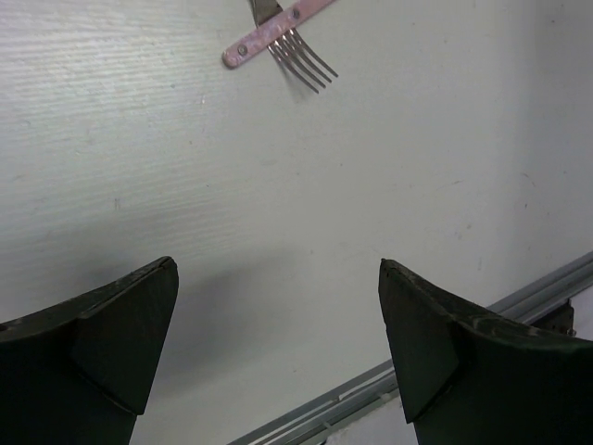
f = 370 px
<question>Camera-to-surface at (x=399, y=251) range (cm)?</question>
<answer>33.2 cm</answer>
<question>In this image, which is closer: the surface at (x=52, y=212) or the surface at (x=399, y=190)?</question>
<answer>the surface at (x=52, y=212)</answer>
<question>Please report the distance between the lens and the surface at (x=336, y=83). (Unit: cm)</question>
<answer>27.0 cm</answer>
